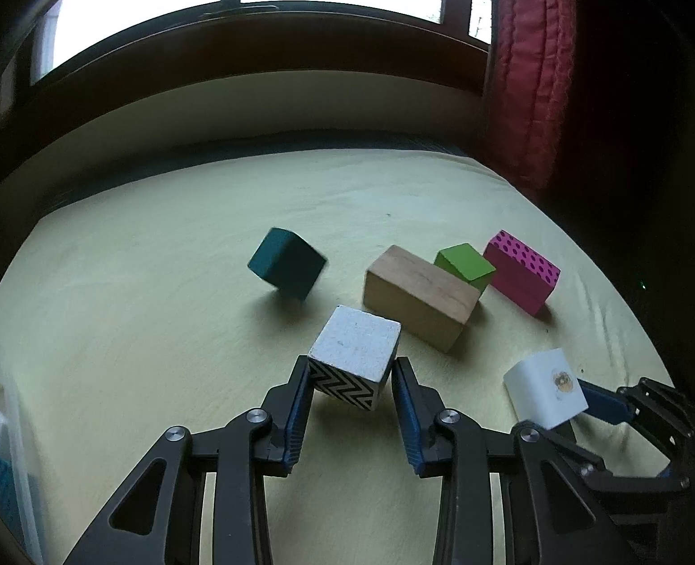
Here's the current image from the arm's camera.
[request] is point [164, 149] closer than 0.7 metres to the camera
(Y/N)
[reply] Y
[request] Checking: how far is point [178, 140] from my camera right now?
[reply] Estimated at 0.356 metres.
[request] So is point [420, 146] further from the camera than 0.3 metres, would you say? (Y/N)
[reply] Y
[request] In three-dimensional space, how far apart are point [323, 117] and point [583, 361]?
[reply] Around 0.489 metres.
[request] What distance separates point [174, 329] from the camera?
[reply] About 0.137 metres from the camera.
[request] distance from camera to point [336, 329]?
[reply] Maybe 0.108 metres.
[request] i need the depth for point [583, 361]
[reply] It's 0.137 metres away.
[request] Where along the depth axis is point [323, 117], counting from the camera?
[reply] Depth: 0.416 metres.
